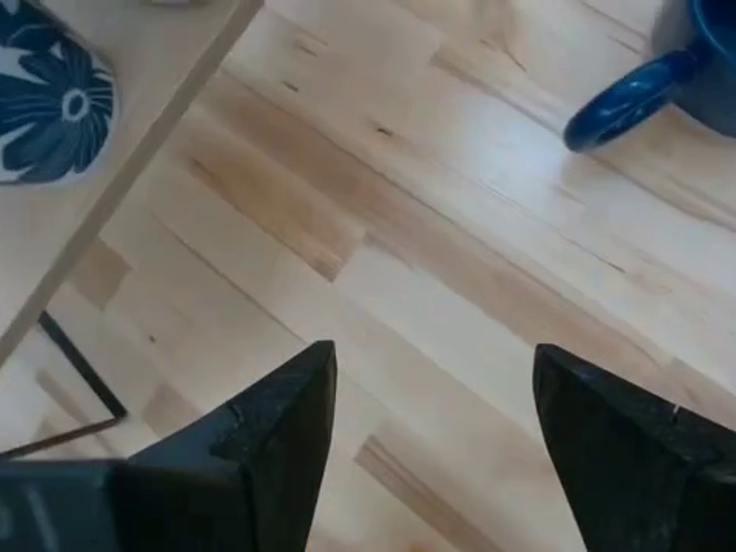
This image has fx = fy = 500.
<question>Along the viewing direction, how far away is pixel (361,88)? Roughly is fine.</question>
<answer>34 cm.</answer>
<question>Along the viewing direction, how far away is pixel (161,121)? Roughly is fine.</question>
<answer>22 cm.</answer>
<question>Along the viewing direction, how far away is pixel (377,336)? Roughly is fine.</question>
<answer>33 cm.</answer>
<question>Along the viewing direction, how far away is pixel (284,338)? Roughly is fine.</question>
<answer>36 cm.</answer>
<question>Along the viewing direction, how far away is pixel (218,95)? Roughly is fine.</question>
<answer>37 cm.</answer>
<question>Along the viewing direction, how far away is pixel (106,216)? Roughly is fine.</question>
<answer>23 cm.</answer>
